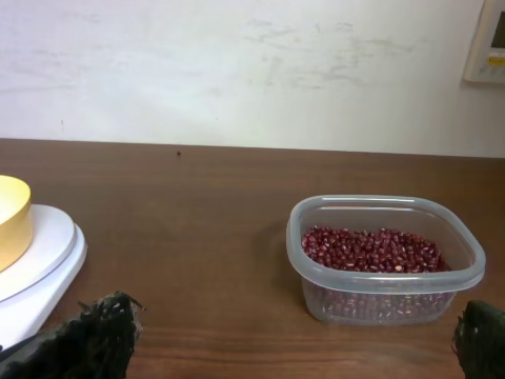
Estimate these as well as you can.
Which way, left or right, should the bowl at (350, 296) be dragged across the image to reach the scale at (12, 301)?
left
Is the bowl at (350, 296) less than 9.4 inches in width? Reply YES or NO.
YES.
